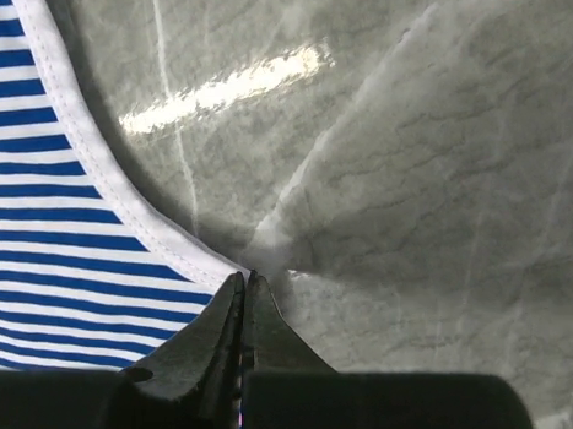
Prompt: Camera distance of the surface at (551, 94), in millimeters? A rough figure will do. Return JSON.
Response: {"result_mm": 120}

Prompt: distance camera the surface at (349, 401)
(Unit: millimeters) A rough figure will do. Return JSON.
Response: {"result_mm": 32}

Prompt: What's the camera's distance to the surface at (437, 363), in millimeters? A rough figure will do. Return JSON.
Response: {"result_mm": 155}

